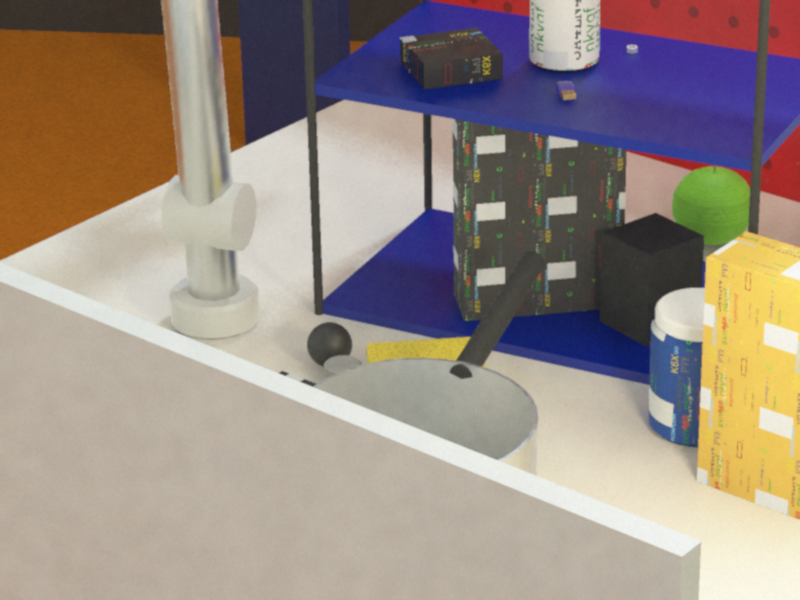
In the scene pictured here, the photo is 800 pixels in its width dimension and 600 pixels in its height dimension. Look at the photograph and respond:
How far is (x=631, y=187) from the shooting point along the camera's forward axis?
2683mm

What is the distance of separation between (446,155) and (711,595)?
90.5 cm

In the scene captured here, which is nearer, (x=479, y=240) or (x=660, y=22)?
(x=479, y=240)

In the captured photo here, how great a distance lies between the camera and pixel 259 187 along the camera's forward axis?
2701mm

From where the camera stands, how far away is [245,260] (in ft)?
8.33

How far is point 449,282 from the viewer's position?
96.95 inches

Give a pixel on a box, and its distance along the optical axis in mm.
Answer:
[451,58], 2299 mm

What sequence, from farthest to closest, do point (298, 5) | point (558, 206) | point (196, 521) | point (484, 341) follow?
point (298, 5) → point (558, 206) → point (484, 341) → point (196, 521)

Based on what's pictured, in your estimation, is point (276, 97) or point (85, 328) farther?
point (276, 97)

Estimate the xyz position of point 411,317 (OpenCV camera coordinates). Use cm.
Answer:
(1.1, 1.7, 239.7)

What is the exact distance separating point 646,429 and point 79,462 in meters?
0.64

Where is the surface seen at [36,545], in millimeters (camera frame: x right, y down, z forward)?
(-270, 182, 1834)

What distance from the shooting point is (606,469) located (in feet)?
7.08

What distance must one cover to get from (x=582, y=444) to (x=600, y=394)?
3.65 inches

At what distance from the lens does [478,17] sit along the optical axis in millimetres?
2468

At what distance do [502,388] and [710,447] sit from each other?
19.0 centimetres

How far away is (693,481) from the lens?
213.7 cm

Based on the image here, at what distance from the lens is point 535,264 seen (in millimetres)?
2204
